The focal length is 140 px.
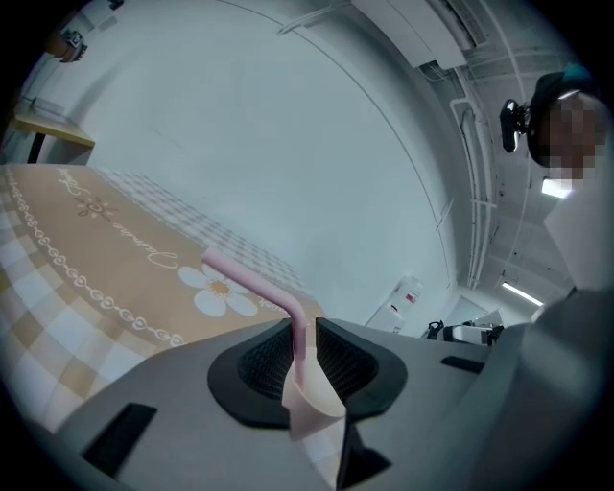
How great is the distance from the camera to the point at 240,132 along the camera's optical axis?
611 mm

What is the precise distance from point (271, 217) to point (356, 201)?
2.024ft

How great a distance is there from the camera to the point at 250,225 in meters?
0.787

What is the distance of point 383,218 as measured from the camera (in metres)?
1.141

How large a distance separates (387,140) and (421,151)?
58.5 centimetres

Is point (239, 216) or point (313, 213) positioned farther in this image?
point (313, 213)

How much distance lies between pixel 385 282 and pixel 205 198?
170.3 centimetres

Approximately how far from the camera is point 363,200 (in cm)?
101.5

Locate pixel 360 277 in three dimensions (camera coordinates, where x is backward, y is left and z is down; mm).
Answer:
(-1250, -492, 270)

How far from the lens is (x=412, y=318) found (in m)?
2.105

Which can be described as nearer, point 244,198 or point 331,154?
point 244,198

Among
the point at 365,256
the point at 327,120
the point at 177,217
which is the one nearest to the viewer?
the point at 177,217

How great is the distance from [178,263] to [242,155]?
2.181ft

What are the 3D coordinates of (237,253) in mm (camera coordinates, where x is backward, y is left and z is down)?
(-512, 255, 22)

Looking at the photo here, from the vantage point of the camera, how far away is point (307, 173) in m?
0.811

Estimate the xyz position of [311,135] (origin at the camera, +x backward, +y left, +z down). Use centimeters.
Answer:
(-74.5, -3.3, -67.8)

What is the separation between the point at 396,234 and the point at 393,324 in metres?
1.005

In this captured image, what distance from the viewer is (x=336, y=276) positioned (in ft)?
3.741

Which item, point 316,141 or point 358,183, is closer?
point 316,141

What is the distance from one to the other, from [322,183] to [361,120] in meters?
0.597

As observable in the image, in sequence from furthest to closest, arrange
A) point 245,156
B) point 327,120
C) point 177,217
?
point 327,120 > point 245,156 > point 177,217

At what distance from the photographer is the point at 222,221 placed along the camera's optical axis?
2.346ft

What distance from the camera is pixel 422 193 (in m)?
1.261
